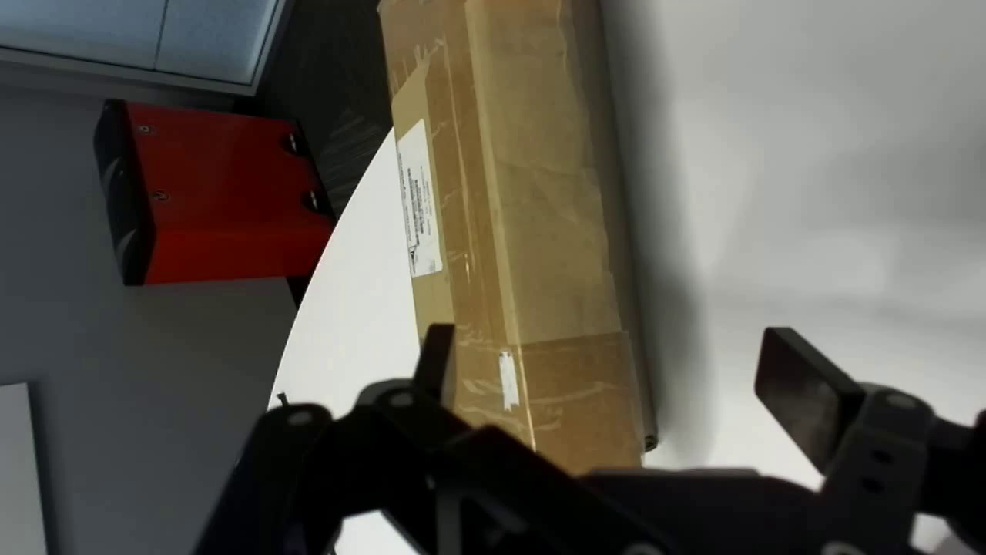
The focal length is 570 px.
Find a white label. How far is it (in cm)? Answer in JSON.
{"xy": [412, 145], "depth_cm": 29.9}
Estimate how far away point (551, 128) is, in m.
0.227
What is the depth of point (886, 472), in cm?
8.7
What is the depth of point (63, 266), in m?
1.844
